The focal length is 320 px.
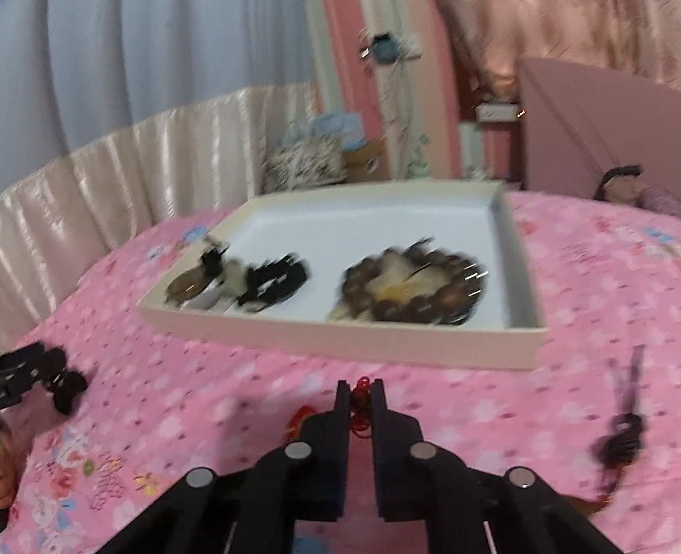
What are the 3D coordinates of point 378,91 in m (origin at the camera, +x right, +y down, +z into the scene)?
(0.139, -0.729, 1.099)

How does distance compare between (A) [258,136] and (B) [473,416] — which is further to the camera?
(A) [258,136]

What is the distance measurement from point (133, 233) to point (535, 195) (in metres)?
0.75

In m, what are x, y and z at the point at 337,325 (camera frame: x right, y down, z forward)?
(-0.002, 0.028, 0.185)

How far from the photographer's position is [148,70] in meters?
0.51

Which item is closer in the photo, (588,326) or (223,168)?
(588,326)

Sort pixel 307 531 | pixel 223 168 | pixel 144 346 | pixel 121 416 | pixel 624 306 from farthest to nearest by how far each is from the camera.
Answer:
1. pixel 223 168
2. pixel 144 346
3. pixel 121 416
4. pixel 624 306
5. pixel 307 531

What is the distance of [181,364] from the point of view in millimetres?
228

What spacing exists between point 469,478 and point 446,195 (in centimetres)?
34.4

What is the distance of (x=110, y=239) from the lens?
55.8 centimetres

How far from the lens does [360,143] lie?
1.09 m

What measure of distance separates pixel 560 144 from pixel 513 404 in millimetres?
1091

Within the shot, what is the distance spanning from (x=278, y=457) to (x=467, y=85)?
1.27 meters

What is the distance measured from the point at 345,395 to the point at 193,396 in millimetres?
147

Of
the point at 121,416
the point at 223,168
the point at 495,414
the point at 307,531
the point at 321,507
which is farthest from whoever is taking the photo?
the point at 223,168

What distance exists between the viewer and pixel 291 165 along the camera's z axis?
898 millimetres

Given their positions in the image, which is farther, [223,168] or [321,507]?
[223,168]

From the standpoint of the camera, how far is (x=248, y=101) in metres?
0.72

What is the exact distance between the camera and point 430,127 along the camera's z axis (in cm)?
110.8

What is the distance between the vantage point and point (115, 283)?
0.38m

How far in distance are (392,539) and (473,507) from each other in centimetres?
8.7

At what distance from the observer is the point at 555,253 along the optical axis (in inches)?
9.52

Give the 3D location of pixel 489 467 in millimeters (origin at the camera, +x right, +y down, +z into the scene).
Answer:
(70, 89, 120)
